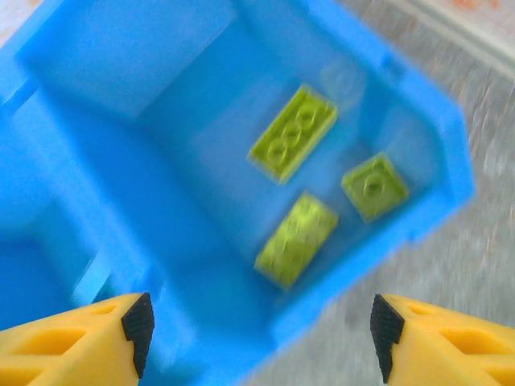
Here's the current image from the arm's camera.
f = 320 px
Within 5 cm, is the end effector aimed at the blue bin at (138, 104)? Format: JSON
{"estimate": false}
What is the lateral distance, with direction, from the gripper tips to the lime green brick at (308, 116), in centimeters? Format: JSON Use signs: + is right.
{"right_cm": 3}
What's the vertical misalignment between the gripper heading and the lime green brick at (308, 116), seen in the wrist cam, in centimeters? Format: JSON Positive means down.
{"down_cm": -2}
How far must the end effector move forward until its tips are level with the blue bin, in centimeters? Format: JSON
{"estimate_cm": 21}
